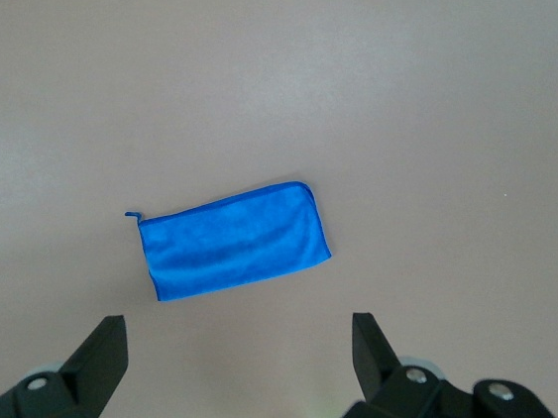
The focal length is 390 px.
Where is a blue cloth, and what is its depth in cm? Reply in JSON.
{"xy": [261, 234], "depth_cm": 60.8}
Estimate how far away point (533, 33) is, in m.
0.563
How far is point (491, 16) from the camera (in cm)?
56.1
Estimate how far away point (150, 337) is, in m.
0.637
